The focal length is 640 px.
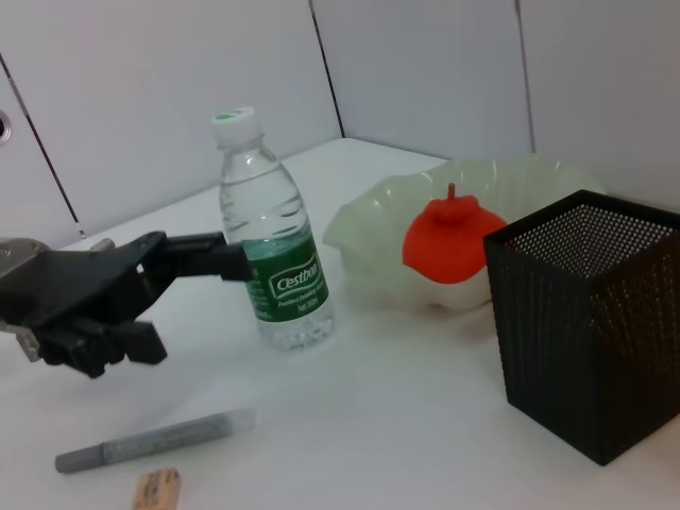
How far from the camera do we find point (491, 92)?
0.664m

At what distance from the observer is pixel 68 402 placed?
0.498 m

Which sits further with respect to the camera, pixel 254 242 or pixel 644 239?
pixel 254 242

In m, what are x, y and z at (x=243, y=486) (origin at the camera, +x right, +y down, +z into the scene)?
(-0.059, 0.132, 0.372)

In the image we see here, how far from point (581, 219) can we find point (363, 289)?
227 millimetres

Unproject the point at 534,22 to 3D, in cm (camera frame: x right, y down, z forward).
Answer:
(16.7, -20.8, 57.6)

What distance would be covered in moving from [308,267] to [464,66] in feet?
1.111

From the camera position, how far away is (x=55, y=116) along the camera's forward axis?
786mm

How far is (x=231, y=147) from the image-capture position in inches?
16.80

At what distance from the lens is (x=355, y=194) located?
0.751m

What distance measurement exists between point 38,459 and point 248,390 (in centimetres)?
14.7

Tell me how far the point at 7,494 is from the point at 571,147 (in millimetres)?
530

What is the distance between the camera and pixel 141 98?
0.827 metres

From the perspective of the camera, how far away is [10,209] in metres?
0.794

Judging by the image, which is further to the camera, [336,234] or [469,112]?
[469,112]

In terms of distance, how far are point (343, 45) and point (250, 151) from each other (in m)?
0.493

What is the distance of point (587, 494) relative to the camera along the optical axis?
12.36 inches

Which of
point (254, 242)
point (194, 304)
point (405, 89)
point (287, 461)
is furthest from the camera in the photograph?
point (405, 89)

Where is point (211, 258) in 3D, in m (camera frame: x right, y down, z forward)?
(-0.088, 0.001, 0.417)

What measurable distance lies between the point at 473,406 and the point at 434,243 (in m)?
0.136

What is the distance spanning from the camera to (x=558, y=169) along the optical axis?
54.1 centimetres

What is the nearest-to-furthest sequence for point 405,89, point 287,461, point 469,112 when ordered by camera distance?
point 287,461
point 469,112
point 405,89
